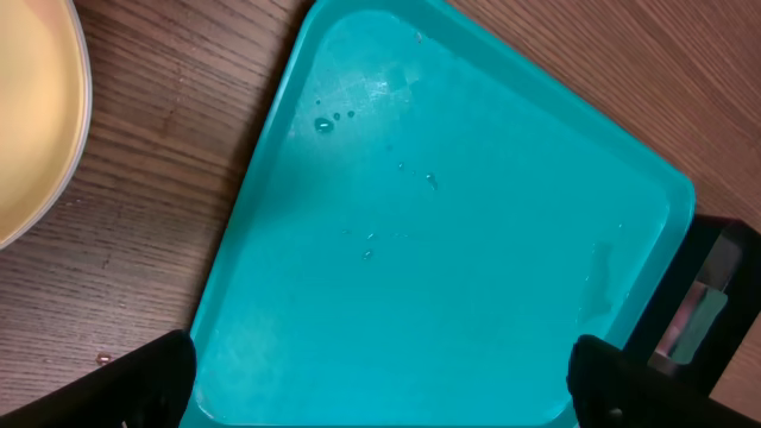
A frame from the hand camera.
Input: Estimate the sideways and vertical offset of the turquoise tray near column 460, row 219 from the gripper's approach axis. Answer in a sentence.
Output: Go 56 mm right and 52 mm down.
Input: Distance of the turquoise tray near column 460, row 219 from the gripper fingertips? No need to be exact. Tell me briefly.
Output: Roughly 192 mm.
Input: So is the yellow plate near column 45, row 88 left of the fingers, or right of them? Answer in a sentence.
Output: That's left.
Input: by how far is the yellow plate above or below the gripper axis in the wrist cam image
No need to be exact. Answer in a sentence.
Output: Offset is 49 mm up.
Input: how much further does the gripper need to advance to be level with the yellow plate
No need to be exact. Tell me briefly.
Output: Roughly 95 mm ahead of the tips.
